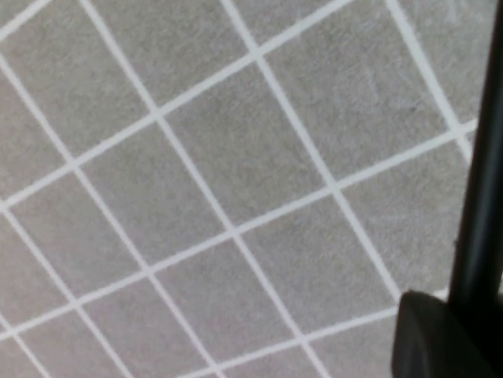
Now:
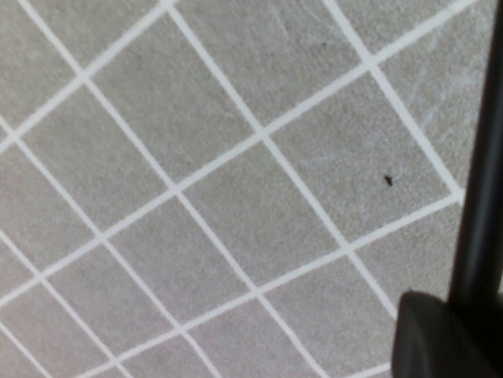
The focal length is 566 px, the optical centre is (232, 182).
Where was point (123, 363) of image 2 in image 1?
out of view
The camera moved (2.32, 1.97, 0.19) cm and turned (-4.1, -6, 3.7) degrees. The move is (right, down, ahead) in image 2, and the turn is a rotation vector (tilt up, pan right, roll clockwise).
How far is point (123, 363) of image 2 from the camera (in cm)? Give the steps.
Same point in image 1: out of view, so can't triangulate
Depth: about 25.1 cm
